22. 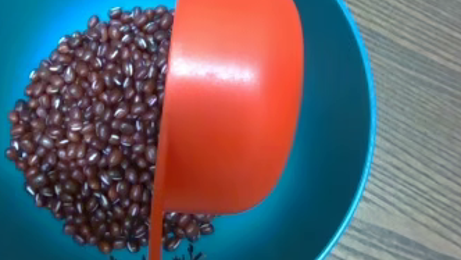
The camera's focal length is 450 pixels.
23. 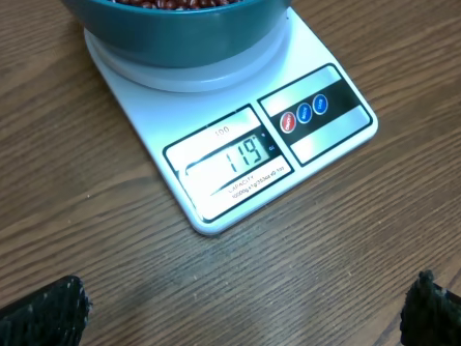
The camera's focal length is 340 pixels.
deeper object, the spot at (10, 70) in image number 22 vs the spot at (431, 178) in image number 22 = The spot at (431, 178) in image number 22.
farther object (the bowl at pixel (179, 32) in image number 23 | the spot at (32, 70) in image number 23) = The spot at (32, 70) in image number 23.
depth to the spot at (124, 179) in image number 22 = 20 centimetres.
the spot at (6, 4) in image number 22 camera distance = 18 centimetres.
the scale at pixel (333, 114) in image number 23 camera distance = 23 centimetres.
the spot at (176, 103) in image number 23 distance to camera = 23 centimetres.
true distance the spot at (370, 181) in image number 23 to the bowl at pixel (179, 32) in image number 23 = 16 centimetres.
